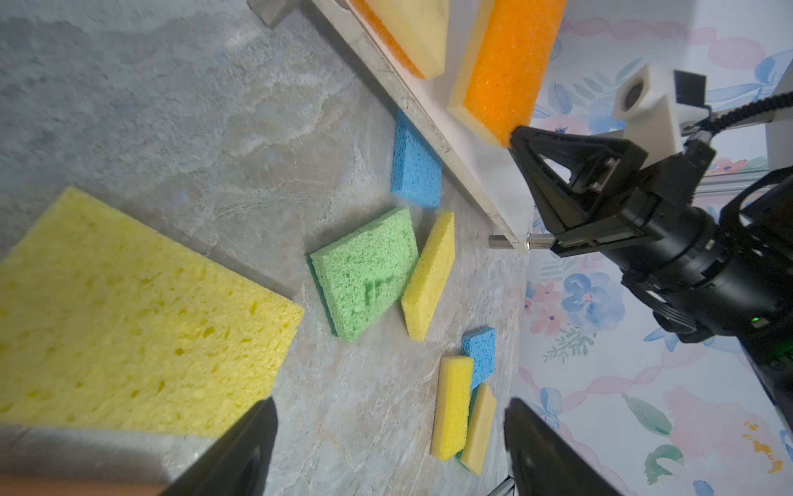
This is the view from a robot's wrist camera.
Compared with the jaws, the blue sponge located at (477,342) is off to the right.
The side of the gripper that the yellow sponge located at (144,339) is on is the left.
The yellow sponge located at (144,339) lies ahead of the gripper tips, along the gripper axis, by three centimetres.
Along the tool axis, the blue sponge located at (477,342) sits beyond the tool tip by twenty-eight centimetres.
